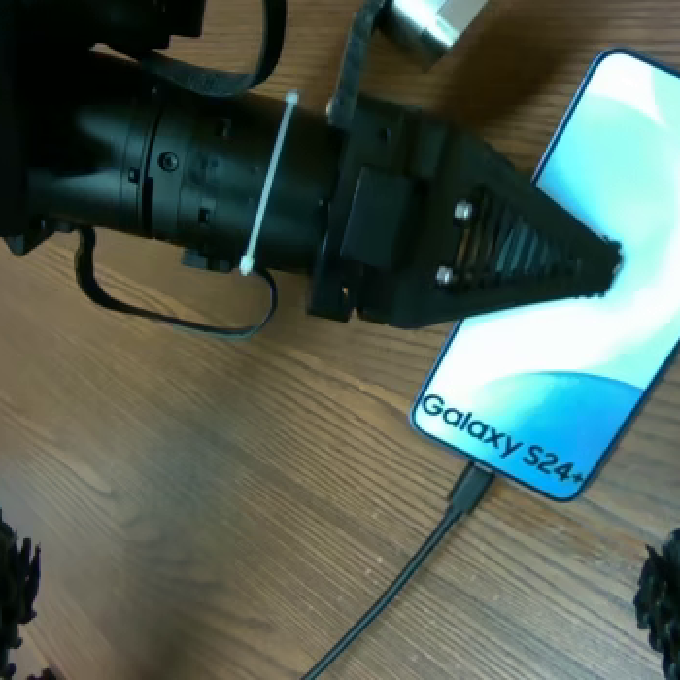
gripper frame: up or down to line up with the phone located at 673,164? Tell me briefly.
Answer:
Move the gripper up.
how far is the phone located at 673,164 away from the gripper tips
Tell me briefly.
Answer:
Roughly 7.7 inches.
